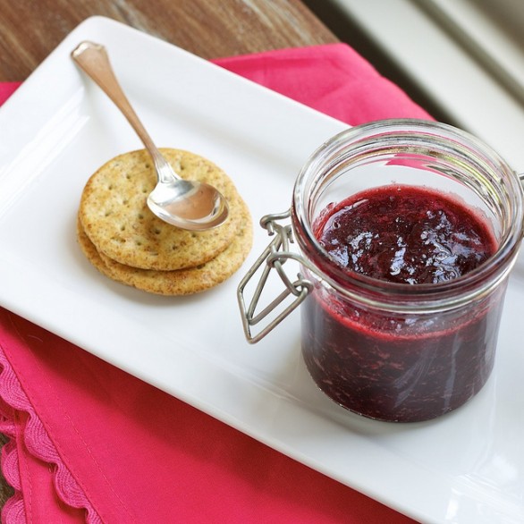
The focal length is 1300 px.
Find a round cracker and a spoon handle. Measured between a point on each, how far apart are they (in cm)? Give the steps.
Round cracker: at (178, 276), depth ≈ 52.2 cm
Spoon handle: at (115, 93), depth ≈ 58.0 cm
Gap across the image ≈ 8.7 cm
Depth gap = 58.0 − 52.2 = 5.8 cm
Straight-line distance = √(gap across the image² + depth gap²) = √(8.7² + 5.8²) = 10.5 cm
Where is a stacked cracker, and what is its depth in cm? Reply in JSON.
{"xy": [154, 238], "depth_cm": 53.2}
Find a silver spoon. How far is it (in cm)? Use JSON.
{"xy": [169, 184], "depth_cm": 54.3}
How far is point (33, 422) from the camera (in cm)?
50.3
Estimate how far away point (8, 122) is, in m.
0.572
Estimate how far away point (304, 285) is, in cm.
44.9
